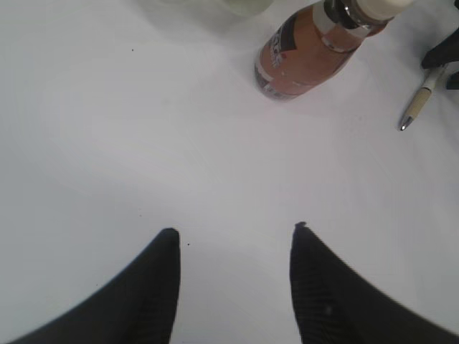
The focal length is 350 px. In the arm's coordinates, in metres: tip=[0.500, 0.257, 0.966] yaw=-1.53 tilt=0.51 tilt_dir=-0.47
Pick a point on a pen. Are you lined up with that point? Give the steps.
Pen: pixel (420, 100)
Spot straight below the gripper: (174, 212)
Error right in the image: about 0.254 m
Error up in the image: about 0.113 m
Image right, in the arm's axes = (cos(yaw), sin(yaw)) = (cos(-1.53), sin(-1.53)) = (0.041, -0.999)
Image up, in the arm's axes = (-sin(yaw), cos(yaw)) = (0.999, 0.041)
Move = error right * image right + error up * image up = 0.254 * (0.041, -0.999) + 0.113 * (0.999, 0.041) = (0.123, -0.249) m
Target = tip + move = (0.500, 0.257) + (0.123, -0.249) = (0.623, 0.008) m
Distance to move = sqrt(0.123^2 + (-0.249)^2) = 0.278 m
Lined up (within 0.02 m)? 0.278 >= 0.02, so no
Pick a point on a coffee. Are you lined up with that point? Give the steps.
Coffee: pixel (308, 49)
Spot straight below the gripper: (174, 212)
Error right in the image: about 0.081 m
Error up in the image: about 0.117 m
Image right, in the arm's axes = (cos(yaw), sin(yaw)) = (cos(-1.53), sin(-1.53)) = (0.041, -0.999)
Image up, in the arm's axes = (-sin(yaw), cos(yaw)) = (0.999, 0.041)
Move = error right * image right + error up * image up = 0.081 * (0.041, -0.999) + 0.117 * (0.999, 0.041) = (0.120, -0.076) m
Target = tip + move = (0.500, 0.257) + (0.120, -0.076) = (0.620, 0.181) m
Distance to move = sqrt(0.120^2 + (-0.076)^2) = 0.142 m
Lined up (within 0.02 m)? 0.142 >= 0.02, so no
